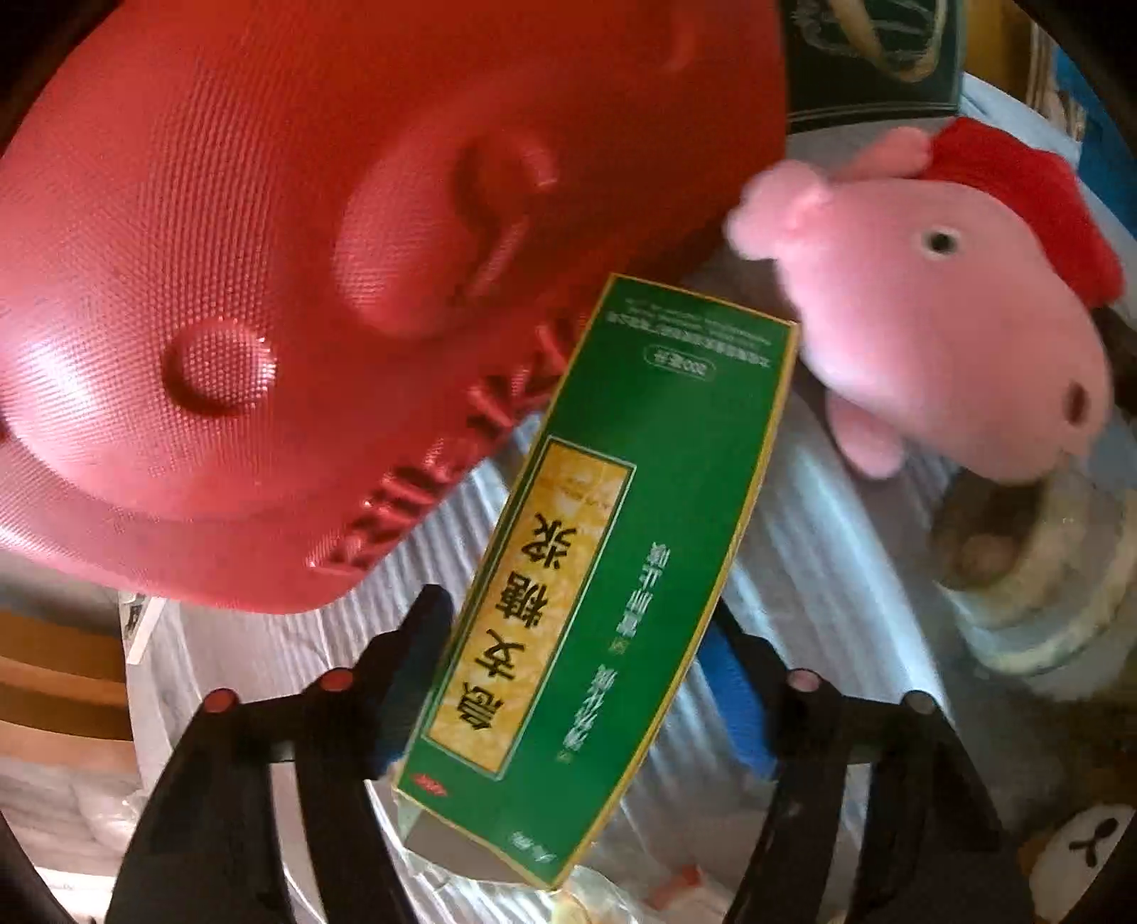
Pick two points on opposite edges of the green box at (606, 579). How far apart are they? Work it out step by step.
Real span ≈ 4.8 cm
Opposite edges: (494, 532), (706, 622)
Span in the image = √((706 − 494)² + (622 − 532)²) = 230 px
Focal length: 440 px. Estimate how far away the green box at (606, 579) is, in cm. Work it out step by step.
Distance from the camera = focal length × real span ÷ span in the image = 440 × 4.8 ÷ 230 = 9.2 cm
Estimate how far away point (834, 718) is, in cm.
6.2
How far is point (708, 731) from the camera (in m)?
0.11
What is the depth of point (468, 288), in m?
0.08
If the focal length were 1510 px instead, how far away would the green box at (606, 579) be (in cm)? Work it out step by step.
Distance from the camera = focal length × real span ÷ span in the image = 1510 × 4.8 ÷ 230 = 31.5 cm
